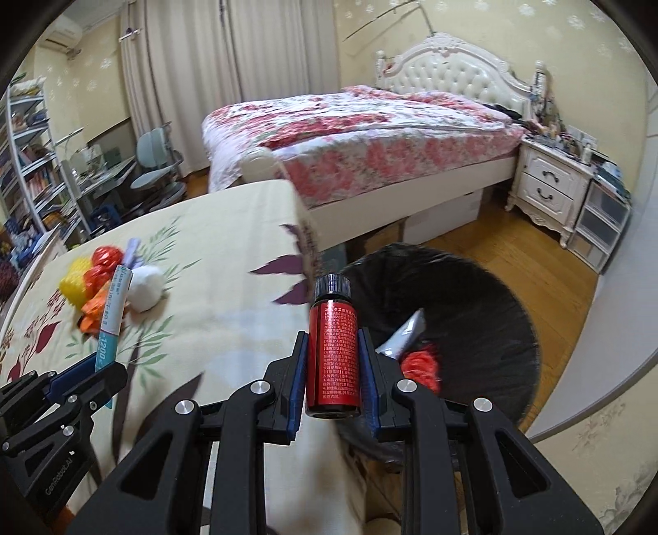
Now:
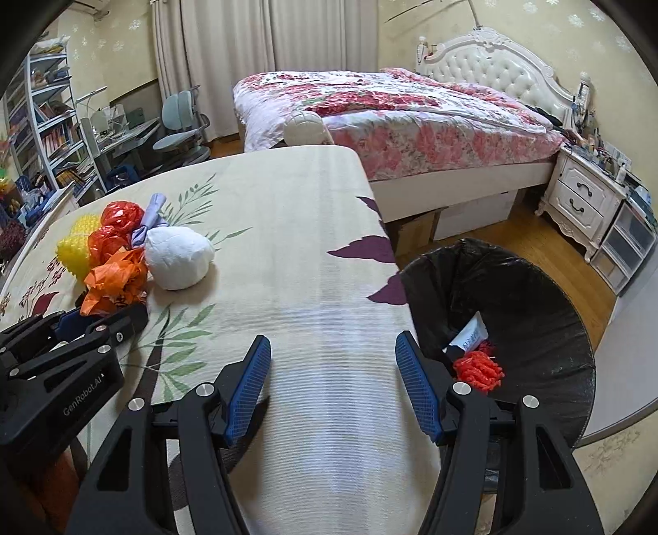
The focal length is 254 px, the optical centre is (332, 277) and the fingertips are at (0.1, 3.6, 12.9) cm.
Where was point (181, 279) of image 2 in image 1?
[147, 303]
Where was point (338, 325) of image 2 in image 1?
[250, 322]
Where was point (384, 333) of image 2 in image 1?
[283, 325]
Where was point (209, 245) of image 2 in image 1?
[166, 276]
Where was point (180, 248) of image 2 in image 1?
[146, 282]
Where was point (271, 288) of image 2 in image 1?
[209, 302]
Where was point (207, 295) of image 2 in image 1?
[164, 311]
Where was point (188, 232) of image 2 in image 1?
[151, 269]
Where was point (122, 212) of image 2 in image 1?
[107, 254]
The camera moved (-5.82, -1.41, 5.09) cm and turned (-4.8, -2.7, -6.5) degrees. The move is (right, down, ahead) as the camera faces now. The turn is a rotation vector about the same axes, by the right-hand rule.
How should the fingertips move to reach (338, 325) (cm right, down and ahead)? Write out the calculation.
In image 1: (250, 322)
Lens distortion: small
Without the rotation = (250, 322) rotated by (4.8, 2.7, 6.5) degrees = (260, 291)
Disparity in x = 260 - 338 = -78 px
Pixels from centre = 260 - 332 = -72 px
Depth = (focal length * move right - pixels from centre * move ahead) / disparity = (254 * (-5.82) - (-72) * 5.09) / (-78) = (-1478.28 - (-366.48)) / (-78) = -1111.8 / (-78) = 14.3 cm
Right of the camera = (x - centre x) * depth / focal length = (338 - 332) * 14.3 / 254 = 0.3 cm
Down from the camera = (y - centre y) * depth / focal length = (325 - 277) * 14.3 / 254 = 2.7 cm
From the fingertips = (right, down, depth) - fingertips = (0.3, 2.7, 14.3) - (0.1, 3.6, 12.9) = (0.2, -0.9, 1.4) cm
Between the fingers? maybe
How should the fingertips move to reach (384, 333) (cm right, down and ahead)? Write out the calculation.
In image 1: (283, 325)
Lens distortion: small
Without the rotation = (283, 325) rotated by (4.8, 2.7, 6.5) degrees = (292, 298)
Disparity in x = 292 - 384 = -92 px
Pixels from centre = 292 - 332 = -40 px
Depth = (focal length * move right - pixels from centre * move ahead) / disparity = (254 * (-5.82) - (-40) * 5.09) / (-92) = (-1478.28 - (-203.6)) / (-92) = -1274.68 / (-92) = 13.9 cm
Right of the camera: about 3.0 cm
Down from the camera: about 3.2 cm
From the fingertips = (right, down, depth) - fingertips = (3.0, 3.2, 13.9) - (0.1, 3.6, 12.9) = (2.9, -0.4, 1.0) cm
Between the fingers? maybe
